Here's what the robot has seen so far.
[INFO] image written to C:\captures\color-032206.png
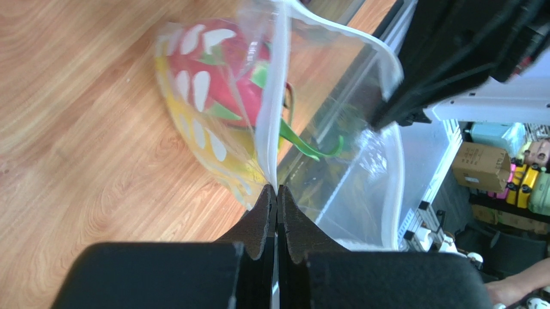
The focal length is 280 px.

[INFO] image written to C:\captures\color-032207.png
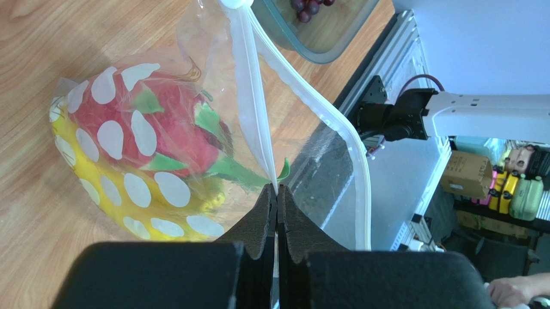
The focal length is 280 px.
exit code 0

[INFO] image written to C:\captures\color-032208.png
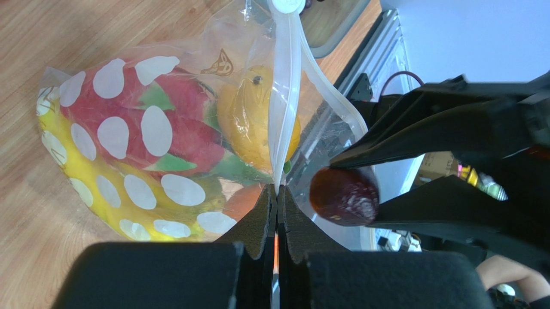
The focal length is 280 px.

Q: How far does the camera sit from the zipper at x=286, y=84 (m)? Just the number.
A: 0.127
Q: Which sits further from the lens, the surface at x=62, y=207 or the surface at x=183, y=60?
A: surface at x=62, y=207
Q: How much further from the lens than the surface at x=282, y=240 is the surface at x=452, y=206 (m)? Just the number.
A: 0.094
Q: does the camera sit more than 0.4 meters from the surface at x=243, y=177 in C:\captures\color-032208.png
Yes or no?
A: no
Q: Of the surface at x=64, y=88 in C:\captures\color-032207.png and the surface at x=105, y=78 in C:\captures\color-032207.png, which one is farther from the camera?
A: surface at x=64, y=88 in C:\captures\color-032207.png
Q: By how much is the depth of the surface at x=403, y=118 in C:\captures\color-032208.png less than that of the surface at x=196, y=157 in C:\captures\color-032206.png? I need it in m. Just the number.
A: 0.204
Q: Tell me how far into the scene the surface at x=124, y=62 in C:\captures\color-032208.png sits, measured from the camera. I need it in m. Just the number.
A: 0.183
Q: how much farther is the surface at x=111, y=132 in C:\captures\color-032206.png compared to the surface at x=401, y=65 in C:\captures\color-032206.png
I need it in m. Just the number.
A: 0.144
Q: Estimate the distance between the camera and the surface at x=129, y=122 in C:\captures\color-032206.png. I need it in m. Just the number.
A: 0.325
